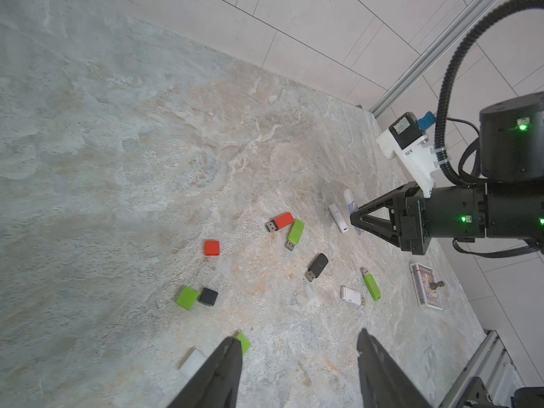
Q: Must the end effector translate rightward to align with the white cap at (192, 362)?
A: Nope.
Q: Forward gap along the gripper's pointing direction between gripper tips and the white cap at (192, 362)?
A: 2.9in.
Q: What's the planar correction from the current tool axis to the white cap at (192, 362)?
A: Left 4.1in / down 5.2in.
